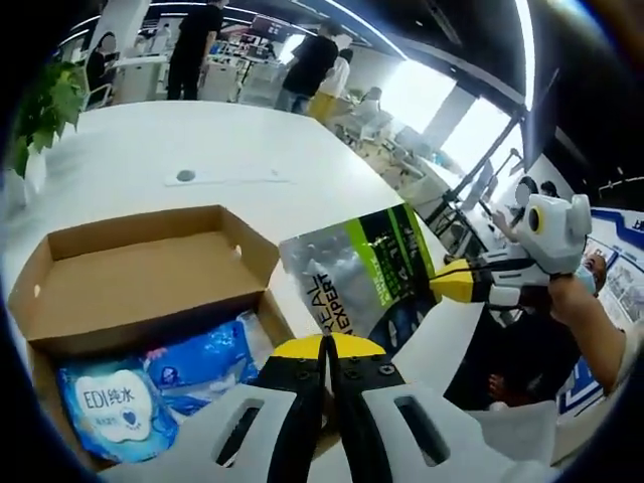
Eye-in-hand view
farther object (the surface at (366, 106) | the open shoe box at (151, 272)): the surface at (366, 106)
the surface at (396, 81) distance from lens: 3.99m
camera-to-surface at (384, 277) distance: 0.16m
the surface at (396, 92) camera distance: 4.08m
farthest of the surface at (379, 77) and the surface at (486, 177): the surface at (379, 77)
